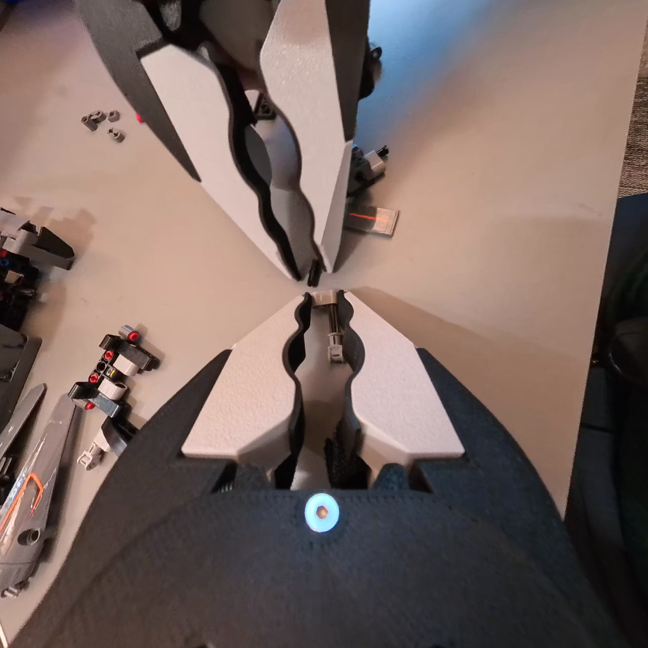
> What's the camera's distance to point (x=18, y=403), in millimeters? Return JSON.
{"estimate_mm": 185}
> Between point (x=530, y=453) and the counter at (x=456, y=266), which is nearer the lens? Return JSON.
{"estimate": "point (x=530, y=453)"}
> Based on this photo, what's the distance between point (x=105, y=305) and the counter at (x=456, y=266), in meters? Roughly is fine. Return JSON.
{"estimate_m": 0.23}
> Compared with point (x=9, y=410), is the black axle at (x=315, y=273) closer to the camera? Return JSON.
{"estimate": true}
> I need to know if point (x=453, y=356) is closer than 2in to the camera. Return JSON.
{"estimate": false}
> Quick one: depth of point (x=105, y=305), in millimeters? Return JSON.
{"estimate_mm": 187}
